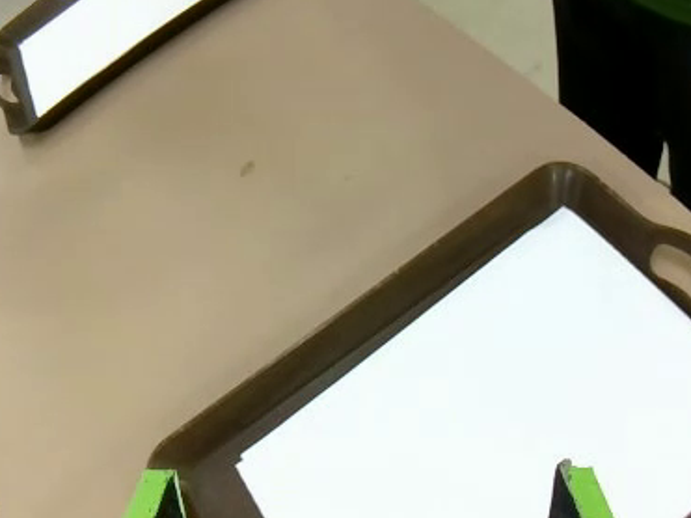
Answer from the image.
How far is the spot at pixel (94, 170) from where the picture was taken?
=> Around 0.669 metres
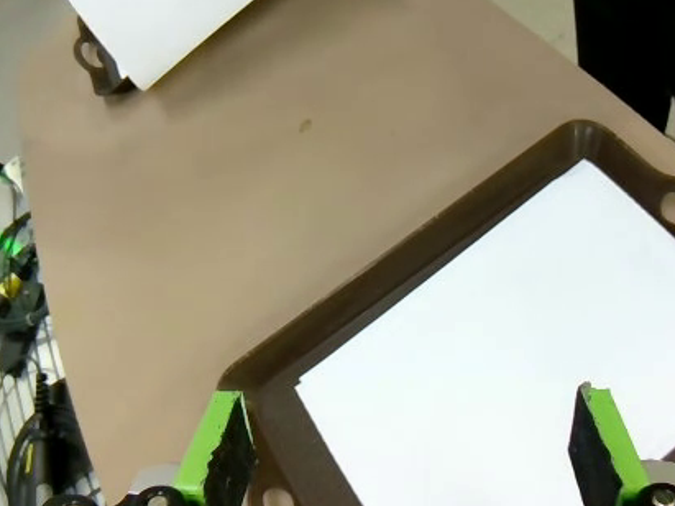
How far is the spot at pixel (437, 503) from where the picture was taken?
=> Around 0.387 metres
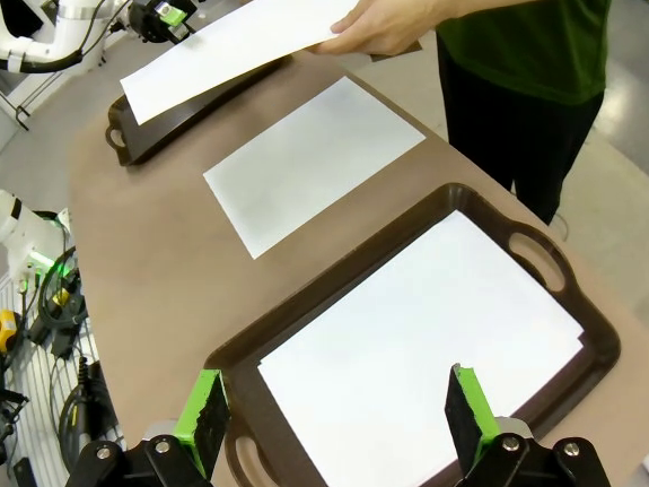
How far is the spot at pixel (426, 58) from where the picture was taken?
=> Around 1.891 metres
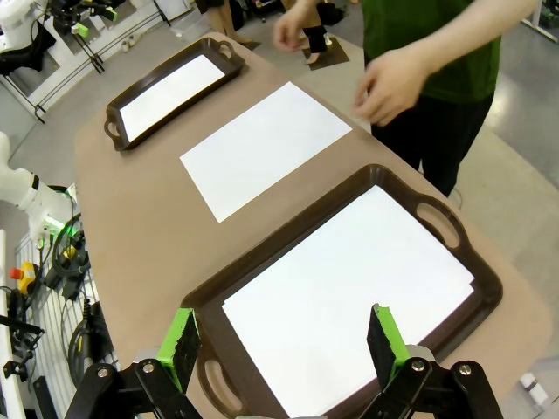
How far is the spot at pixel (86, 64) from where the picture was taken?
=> Around 3.536 metres
